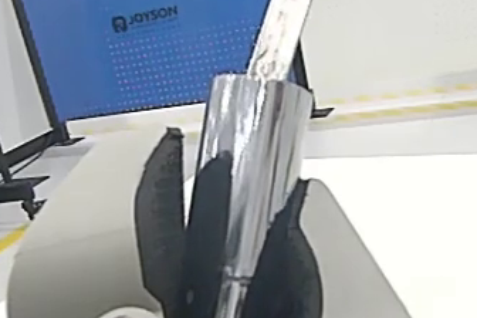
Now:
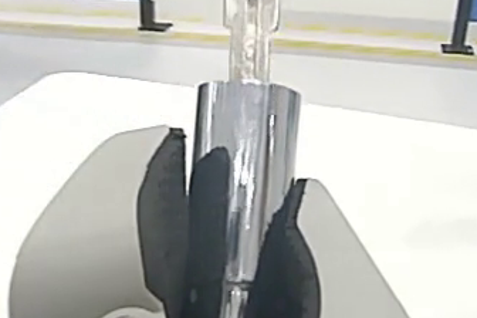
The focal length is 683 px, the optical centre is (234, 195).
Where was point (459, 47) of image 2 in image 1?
out of view
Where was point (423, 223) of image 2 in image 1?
out of view
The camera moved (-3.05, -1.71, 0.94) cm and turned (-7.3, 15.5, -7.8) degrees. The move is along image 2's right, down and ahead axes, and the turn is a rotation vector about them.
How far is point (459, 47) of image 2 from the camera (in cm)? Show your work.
In image 1: out of view, so can't triangulate
Depth by eye ≈ 303.4 cm
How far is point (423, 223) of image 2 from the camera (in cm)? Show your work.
In image 1: out of view, so can't triangulate
Depth by eye ≈ 47.5 cm
